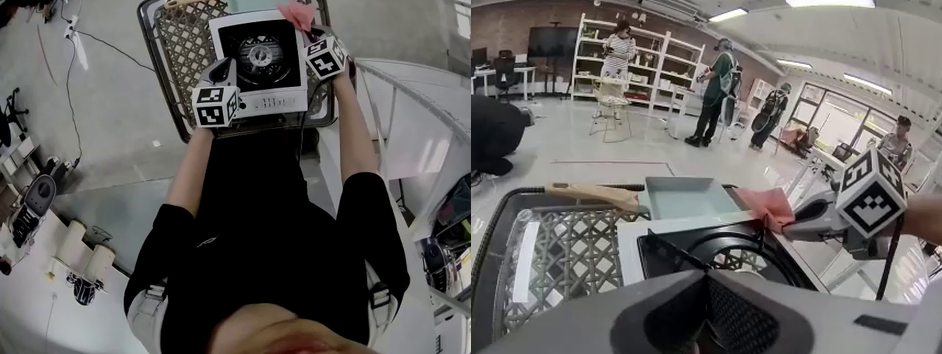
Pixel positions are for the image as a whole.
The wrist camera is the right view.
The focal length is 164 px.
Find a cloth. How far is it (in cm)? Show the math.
Location: (764, 204)
Opposite edges: (754, 215), (781, 189)
Size in the image = sqrt((781 - 754)^2 + (215 - 189)^2) = 37 px
True size ≈ 6.8 cm
Depth = focal length * true size / size in the image = 164 * 6.8 / 37 = 30.1 cm
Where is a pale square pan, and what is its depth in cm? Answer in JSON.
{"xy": [683, 199], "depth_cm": 40.8}
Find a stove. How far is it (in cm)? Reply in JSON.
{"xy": [683, 229], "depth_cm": 22.2}
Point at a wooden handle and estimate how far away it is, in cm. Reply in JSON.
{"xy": [594, 193], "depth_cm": 25.2}
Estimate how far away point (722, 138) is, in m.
3.593
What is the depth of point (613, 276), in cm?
21.7
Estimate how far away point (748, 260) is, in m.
0.212
